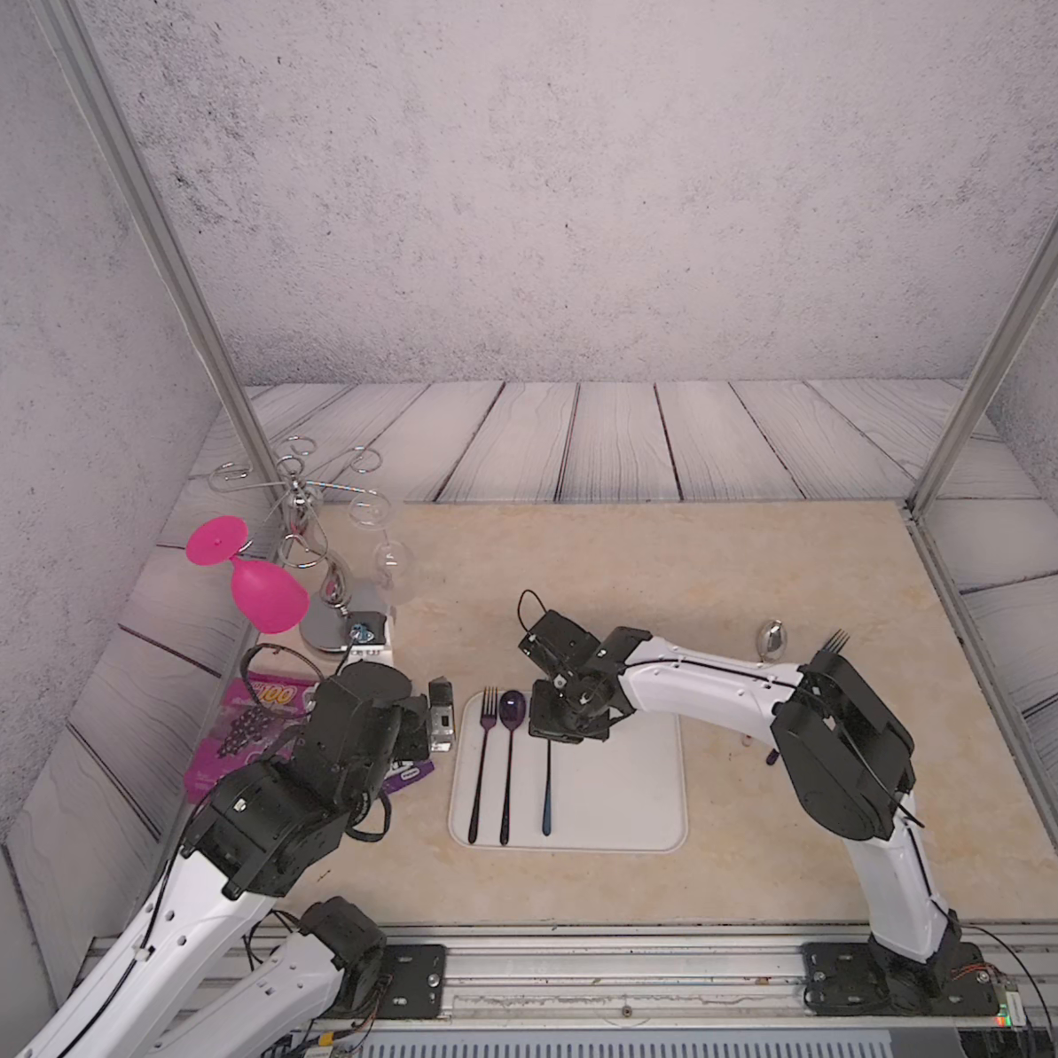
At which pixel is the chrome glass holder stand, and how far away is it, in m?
(308, 505), 0.837 m
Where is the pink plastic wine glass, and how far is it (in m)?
(270, 596), 0.878 m
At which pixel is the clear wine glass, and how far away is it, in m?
(398, 575), 0.957 m
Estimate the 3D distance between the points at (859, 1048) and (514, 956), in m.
0.380
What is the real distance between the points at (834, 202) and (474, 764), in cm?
88.7
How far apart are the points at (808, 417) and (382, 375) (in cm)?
70.8
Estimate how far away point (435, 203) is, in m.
0.879
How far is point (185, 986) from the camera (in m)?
0.433
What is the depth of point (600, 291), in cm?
96.9
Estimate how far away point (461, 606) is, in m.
1.097
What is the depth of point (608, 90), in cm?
78.3
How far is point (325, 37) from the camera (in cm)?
74.2
